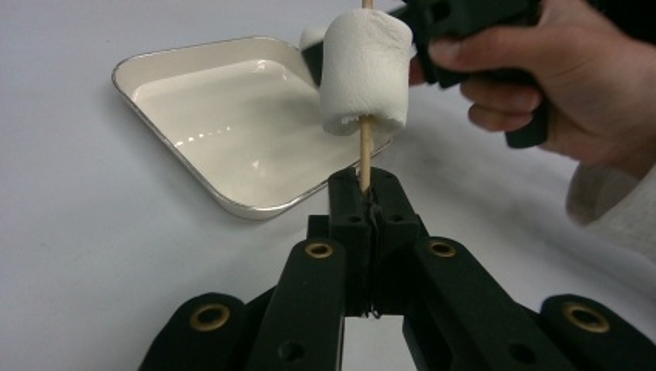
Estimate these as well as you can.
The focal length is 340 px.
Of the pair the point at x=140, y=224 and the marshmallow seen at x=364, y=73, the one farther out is the point at x=140, y=224.
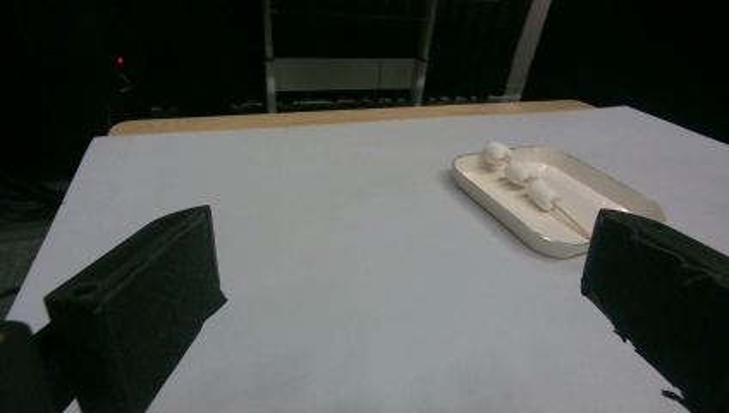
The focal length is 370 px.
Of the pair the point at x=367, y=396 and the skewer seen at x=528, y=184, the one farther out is the skewer seen at x=528, y=184.
